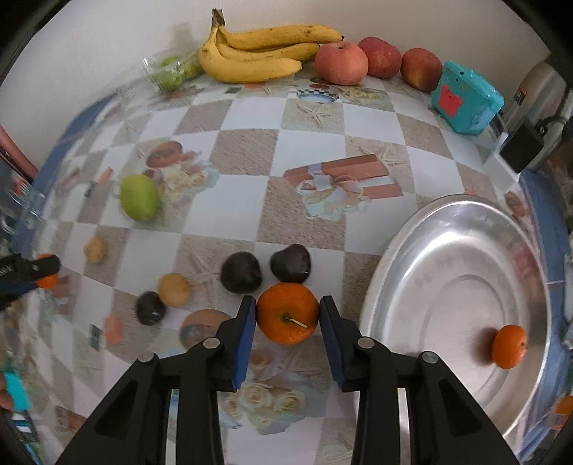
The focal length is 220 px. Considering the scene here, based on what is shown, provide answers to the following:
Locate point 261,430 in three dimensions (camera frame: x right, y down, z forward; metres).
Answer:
(-0.017, 0.131, 0.115)

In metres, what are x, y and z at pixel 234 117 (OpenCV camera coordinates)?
(-0.059, -0.147, 0.214)

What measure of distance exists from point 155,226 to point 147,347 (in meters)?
0.108

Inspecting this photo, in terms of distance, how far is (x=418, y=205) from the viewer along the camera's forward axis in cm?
16.5

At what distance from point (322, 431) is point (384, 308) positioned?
0.099 metres

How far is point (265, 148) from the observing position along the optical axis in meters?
0.194

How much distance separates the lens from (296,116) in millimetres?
207

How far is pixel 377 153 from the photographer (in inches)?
7.28

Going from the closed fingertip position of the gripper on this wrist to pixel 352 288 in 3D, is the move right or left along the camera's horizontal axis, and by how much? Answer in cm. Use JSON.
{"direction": "right", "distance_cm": 4.6}

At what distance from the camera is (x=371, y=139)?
0.191 meters

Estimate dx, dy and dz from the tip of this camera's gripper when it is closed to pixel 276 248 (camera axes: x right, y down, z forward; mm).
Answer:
(-8, -34, 32)

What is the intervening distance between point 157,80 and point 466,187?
18.16 inches

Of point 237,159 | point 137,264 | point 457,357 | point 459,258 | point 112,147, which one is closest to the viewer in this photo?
point 457,357

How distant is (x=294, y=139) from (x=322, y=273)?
0.131 m

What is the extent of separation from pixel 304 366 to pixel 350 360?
0.071 metres

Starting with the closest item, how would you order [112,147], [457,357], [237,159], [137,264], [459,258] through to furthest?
[457,357], [459,258], [137,264], [237,159], [112,147]

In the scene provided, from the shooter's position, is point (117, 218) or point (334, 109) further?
point (334, 109)

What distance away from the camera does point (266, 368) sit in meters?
0.132

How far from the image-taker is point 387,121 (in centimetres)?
20.1

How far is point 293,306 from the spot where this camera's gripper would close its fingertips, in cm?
1.6

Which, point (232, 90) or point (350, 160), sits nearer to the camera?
point (350, 160)

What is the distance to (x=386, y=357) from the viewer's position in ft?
0.221

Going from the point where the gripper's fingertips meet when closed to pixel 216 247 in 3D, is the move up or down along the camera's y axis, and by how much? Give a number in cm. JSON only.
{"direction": "up", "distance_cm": 3.5}

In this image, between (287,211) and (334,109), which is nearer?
(287,211)

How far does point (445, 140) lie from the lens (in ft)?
0.630

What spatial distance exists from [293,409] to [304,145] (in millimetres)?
219

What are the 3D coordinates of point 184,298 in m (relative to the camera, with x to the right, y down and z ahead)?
(-0.071, 0.037, 0.140)
